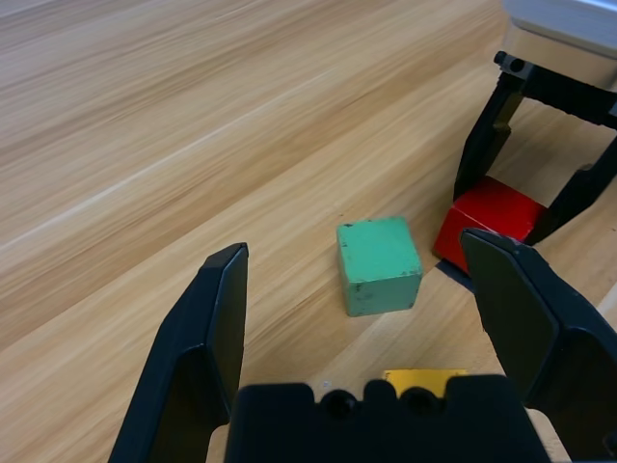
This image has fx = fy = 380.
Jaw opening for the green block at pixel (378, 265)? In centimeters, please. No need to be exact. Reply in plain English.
Measured across, the green block at pixel (378, 265) comes to 4 cm.
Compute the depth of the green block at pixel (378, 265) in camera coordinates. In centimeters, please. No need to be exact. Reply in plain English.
Looking through the camera, the green block at pixel (378, 265) is about 20 cm away.
